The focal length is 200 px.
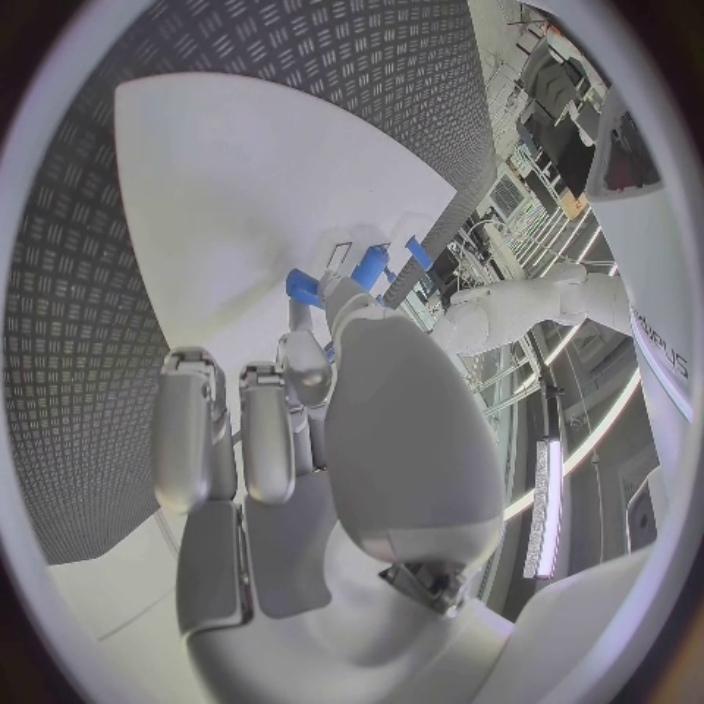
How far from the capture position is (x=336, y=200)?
0.12 m

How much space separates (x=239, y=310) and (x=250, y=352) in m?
0.06

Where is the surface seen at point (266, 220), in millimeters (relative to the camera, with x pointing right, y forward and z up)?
(-43, 93, 56)

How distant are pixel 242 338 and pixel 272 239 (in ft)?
0.25

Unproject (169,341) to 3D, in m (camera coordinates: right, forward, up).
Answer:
(-0.108, 0.094, 0.005)

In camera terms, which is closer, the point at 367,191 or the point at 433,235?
the point at 367,191

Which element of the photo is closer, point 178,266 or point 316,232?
point 178,266

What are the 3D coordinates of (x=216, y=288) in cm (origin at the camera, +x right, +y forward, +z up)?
(-7.5, 9.9, 2.9)

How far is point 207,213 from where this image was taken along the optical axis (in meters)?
0.07

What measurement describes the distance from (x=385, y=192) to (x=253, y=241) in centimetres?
11.5

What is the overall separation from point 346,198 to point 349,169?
0.02m

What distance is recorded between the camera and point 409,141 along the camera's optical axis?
0.12m

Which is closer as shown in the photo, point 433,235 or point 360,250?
point 360,250

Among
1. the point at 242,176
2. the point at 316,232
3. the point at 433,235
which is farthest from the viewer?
the point at 433,235

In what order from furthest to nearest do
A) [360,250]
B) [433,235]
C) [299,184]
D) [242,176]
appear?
[433,235] > [360,250] > [299,184] > [242,176]

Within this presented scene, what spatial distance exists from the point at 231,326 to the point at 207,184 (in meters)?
0.09

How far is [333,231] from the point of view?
0.14 metres

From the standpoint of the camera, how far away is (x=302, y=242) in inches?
4.96

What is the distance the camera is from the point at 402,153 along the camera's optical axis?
0.12 metres

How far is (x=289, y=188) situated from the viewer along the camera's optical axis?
0.09 m

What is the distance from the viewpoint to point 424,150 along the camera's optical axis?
0.449ft

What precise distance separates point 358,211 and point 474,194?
0.41m

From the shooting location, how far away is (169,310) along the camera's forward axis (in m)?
0.08
